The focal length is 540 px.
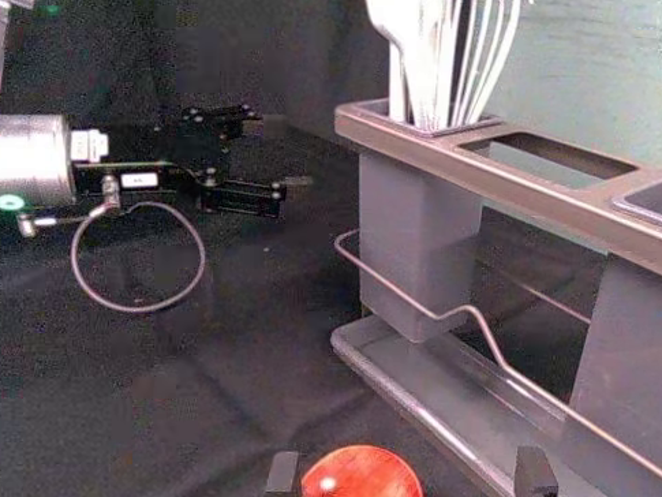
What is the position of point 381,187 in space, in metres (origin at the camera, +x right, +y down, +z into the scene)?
(0.027, -0.032, 0.283)

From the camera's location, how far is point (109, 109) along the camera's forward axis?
2.446ft

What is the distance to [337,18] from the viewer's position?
82.5 cm

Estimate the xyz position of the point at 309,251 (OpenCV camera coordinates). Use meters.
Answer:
(-0.019, 0.003, 0.479)

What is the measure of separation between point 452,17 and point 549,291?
0.25m

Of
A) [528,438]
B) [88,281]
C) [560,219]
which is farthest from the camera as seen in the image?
[88,281]

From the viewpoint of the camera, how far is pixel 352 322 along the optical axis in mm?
358

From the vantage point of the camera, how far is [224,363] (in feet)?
1.15

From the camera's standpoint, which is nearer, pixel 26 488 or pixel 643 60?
pixel 26 488

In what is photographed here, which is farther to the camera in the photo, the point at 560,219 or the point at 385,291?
the point at 385,291

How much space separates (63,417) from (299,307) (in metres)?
0.17

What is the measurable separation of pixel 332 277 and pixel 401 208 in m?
0.18

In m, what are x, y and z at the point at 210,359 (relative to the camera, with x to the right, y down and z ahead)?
(-0.078, 0.073, 0.356)

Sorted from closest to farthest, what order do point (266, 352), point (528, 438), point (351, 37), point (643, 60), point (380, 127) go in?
point (380, 127)
point (528, 438)
point (266, 352)
point (643, 60)
point (351, 37)

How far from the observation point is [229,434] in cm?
30.2

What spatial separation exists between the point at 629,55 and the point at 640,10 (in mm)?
53

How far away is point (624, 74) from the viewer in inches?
26.95

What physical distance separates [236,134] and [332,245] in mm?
133

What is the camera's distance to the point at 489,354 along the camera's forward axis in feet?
1.18

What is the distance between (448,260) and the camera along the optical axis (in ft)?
0.93

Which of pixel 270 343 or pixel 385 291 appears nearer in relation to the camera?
pixel 385 291

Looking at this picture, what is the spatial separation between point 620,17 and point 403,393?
0.62 metres

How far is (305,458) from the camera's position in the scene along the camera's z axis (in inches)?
11.33
